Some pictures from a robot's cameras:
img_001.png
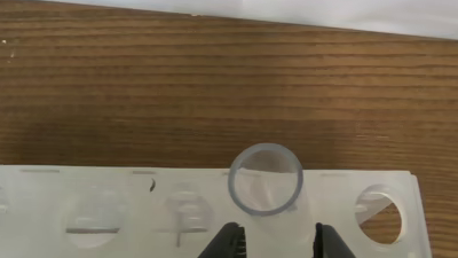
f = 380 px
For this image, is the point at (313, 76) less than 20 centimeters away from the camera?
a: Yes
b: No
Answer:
b
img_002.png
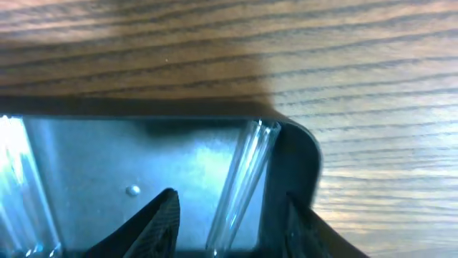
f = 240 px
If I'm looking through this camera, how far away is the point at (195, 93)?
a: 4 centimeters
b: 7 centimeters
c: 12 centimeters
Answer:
c
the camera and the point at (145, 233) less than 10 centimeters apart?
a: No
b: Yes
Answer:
b
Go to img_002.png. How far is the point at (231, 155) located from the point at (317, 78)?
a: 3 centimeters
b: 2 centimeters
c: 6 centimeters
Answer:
c
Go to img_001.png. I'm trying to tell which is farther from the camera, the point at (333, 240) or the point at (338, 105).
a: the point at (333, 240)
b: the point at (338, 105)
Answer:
b
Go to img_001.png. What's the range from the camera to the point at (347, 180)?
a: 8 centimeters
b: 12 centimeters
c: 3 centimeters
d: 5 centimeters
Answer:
b
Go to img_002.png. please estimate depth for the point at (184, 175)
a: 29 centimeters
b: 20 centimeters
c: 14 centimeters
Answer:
c
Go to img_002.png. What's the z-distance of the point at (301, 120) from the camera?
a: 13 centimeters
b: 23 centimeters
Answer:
a
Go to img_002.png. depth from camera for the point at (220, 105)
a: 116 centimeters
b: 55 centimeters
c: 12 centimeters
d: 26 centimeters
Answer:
c
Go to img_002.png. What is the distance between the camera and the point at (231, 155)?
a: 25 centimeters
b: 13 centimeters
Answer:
b
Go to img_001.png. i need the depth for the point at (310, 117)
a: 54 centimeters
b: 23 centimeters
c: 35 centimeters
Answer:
b
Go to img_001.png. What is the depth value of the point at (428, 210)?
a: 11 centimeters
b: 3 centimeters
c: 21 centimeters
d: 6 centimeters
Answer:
c
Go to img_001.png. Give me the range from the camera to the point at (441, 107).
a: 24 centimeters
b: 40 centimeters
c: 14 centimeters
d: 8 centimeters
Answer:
a
